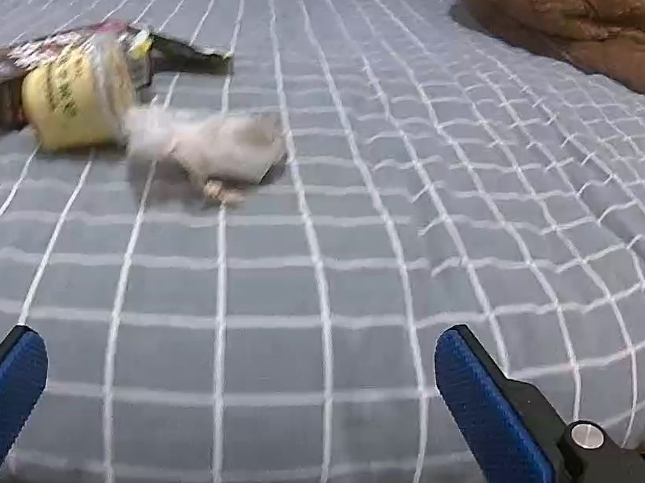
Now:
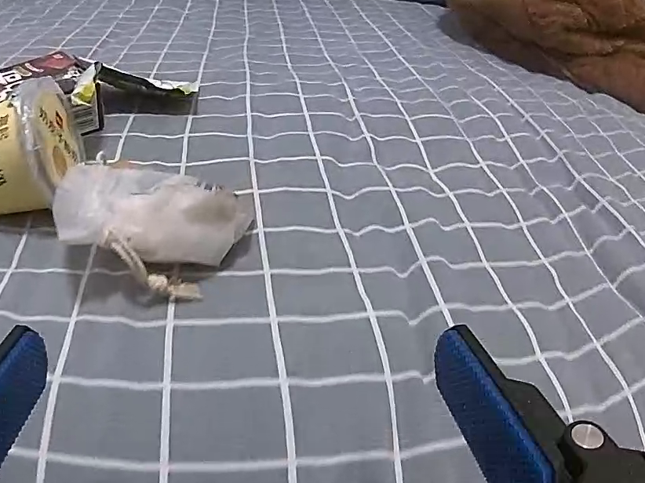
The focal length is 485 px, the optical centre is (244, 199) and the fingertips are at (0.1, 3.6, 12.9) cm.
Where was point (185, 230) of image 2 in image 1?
[234, 148]
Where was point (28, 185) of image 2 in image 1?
[98, 117]
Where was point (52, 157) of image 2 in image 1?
[118, 96]
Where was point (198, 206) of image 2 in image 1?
[243, 130]
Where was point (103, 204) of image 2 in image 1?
[165, 128]
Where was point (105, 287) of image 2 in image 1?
[165, 194]
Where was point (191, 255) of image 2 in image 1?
[238, 170]
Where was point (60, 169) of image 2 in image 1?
[124, 107]
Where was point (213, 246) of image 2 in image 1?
[255, 164]
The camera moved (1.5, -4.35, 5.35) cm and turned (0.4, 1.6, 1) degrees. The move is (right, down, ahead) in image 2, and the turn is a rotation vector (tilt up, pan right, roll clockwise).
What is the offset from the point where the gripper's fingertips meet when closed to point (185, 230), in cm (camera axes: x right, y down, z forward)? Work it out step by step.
Same point in image 1: (234, 148)
Lens distortion: small
Without the rotation = (234, 148) rotated by (-0.4, -1.6, -1) degrees = (220, 152)
Parallax in y = 152 − 230 = -78 px
Pixels from centre = 152 − 199 = -47 px
Depth = (focal length × move down − pixels from centre × move ahead) ÷ parallax = (485 × (-4.35) − (-47) × 5.35) ÷ (-78) = (-2109.75 − (-251.45)) ÷ (-78) = -1858.3 ÷ (-78) = 23.8 cm
Right of the camera = (x − centre x) × depth ÷ focal length = (185 − 244) × 23.8 ÷ 485 = -2.9 cm
Down from the camera = (y − centre y) × depth ÷ focal length = (230 − 199) × 23.8 ÷ 485 = 1.5 cm
From the fingertips = (right, down, depth) − fingertips = (-2.9, 1.5, 23.8) − (0.1, 3.6, 12.9) = (-3.0, -2.1, 10.9) cm
If I closed now, would that point be between the fingertips? no
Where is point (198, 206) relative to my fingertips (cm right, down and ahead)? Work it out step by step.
Same point in image 1: (243, 130)
Lens distortion: small
Without the rotation = (243, 130) rotated by (-0.4, -1.6, -1) degrees = (228, 134)
Parallax in y = 134 − 206 = -72 px
Pixels from centre = 134 − 199 = -65 px
Depth = (focal length × move down − pixels from centre × move ahead) ÷ parallax = (485 × (-4.35) − (-65) × 5.35) ÷ (-72) = (-2109.75 − (-347.75)) ÷ (-72) = -1762 ÷ (-72) = 24.5 cm
Right of the camera = (x − centre x) × depth ÷ focal length = (198 − 244) × 24.5 ÷ 485 = -2.3 cm
Down from the camera = (y − centre y) × depth ÷ focal length = (206 − 199) × 24.5 ÷ 485 = 0.4 cm
From the fingertips = (right, down, depth) − fingertips = (-2.3, 0.4, 24.5) − (0.1, 3.6, 12.9) = (-2.4, -3.2, 11.6) cm
If I closed now, would that point be between the fingertips? no
